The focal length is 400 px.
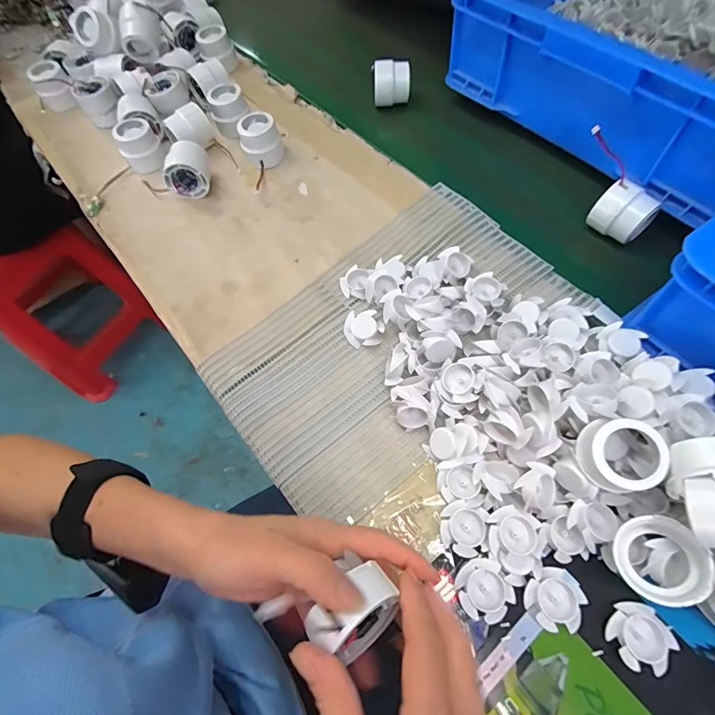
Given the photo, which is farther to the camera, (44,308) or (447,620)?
(44,308)

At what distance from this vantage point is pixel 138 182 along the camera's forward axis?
0.55m

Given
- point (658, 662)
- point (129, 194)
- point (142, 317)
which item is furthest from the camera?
point (142, 317)

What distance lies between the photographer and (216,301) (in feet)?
1.48

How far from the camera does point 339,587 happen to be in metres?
0.21

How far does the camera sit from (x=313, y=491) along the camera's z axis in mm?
348

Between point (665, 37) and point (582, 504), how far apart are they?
58.9cm

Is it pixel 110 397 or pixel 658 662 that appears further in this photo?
pixel 110 397

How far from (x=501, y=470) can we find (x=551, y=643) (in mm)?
122

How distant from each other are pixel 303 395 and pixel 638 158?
43.5 cm

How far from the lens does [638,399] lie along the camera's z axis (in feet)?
1.02

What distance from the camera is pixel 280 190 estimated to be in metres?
0.52

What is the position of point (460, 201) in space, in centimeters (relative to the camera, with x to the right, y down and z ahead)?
(12.3, -18.8, 48.3)

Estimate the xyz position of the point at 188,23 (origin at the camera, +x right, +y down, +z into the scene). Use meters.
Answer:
(-0.264, -0.522, 0.627)

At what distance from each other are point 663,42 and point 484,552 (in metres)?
0.64

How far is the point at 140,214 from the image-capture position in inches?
20.75

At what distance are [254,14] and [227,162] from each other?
73.6 centimetres

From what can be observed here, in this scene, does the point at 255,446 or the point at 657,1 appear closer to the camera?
the point at 255,446

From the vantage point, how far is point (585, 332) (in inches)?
14.83

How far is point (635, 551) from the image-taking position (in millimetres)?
309

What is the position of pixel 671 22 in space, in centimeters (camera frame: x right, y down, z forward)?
(39.1, -41.7, 50.0)

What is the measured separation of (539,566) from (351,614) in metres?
0.17

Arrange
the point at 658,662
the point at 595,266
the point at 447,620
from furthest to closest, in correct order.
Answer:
the point at 595,266, the point at 658,662, the point at 447,620
